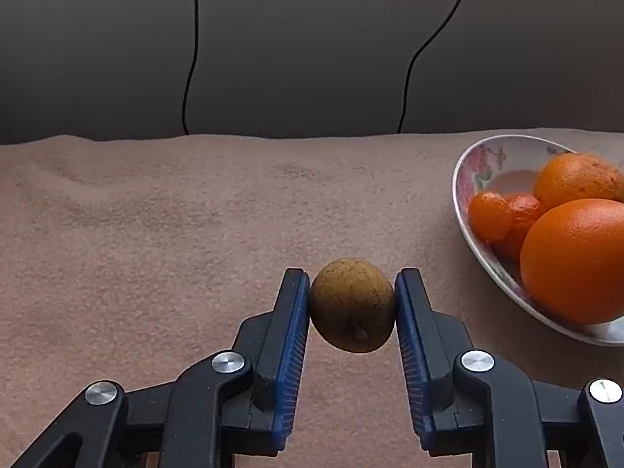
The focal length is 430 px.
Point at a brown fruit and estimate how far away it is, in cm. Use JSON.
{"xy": [351, 303], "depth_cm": 10.7}
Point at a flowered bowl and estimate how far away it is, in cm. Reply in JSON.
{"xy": [504, 163], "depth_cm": 29.8}
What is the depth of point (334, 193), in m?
0.270
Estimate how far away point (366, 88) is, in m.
0.455
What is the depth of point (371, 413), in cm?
16.9
